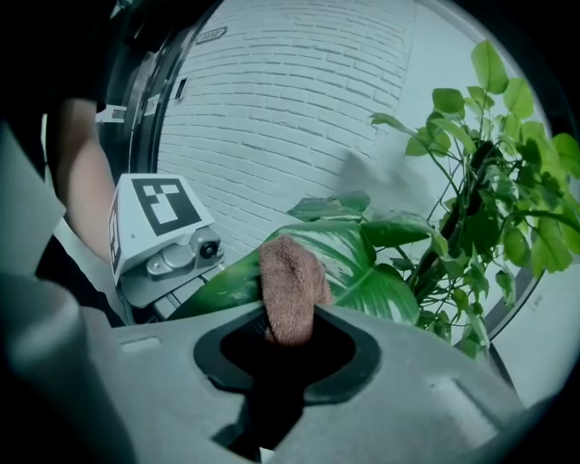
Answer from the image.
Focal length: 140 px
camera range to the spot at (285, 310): 8 centimetres
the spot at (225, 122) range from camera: 54 centimetres
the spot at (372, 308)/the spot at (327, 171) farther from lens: The spot at (327, 171)
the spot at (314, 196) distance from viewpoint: 59 centimetres
